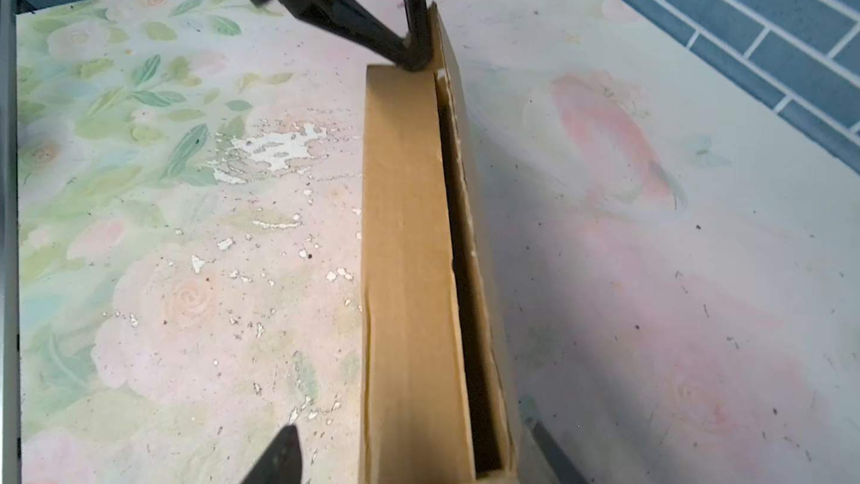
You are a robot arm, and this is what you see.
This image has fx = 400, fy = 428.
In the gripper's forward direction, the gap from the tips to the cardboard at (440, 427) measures 0.9 in.
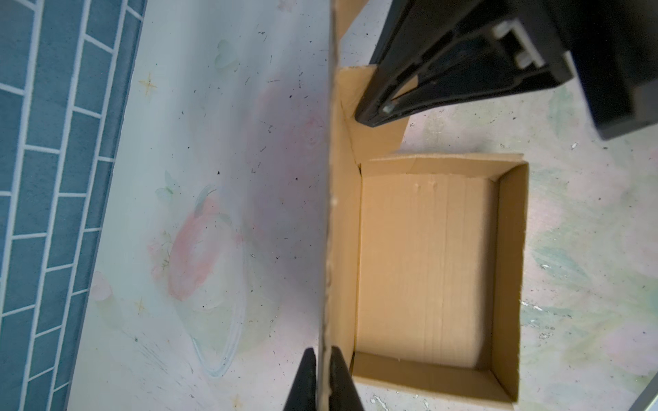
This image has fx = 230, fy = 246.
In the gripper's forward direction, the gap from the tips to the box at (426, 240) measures 6.0 in.
